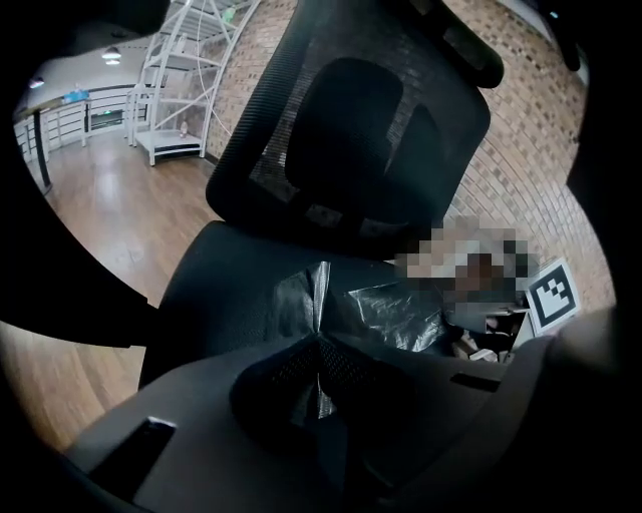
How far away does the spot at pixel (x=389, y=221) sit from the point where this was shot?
Approximately 29.5 centimeters
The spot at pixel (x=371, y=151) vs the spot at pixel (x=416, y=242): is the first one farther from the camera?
No
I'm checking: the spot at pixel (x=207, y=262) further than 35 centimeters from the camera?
No
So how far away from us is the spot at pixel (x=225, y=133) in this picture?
Approximately 102.3 centimeters
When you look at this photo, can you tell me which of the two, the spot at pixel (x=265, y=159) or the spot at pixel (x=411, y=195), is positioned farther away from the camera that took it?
The spot at pixel (x=411, y=195)
